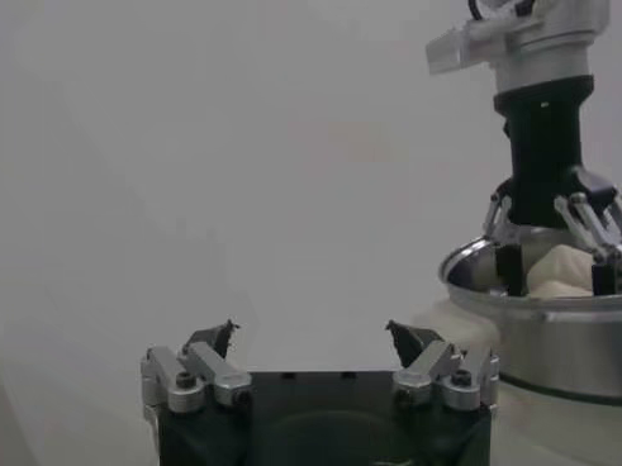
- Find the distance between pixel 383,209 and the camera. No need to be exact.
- 704 mm, roughly.
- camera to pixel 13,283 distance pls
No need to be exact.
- Its depth is about 622 mm.
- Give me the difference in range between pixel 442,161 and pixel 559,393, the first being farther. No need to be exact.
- Around 420 mm deeper.
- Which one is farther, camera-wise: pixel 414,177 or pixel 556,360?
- The more distant is pixel 414,177.
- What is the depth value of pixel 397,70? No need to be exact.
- Pixel 397,70 sits about 677 mm away.
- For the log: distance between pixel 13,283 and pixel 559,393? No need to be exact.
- That's roughly 717 mm.
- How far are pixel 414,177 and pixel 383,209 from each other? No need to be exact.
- About 75 mm, straight-line.
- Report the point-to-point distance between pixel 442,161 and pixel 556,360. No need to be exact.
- That's roughly 475 mm.
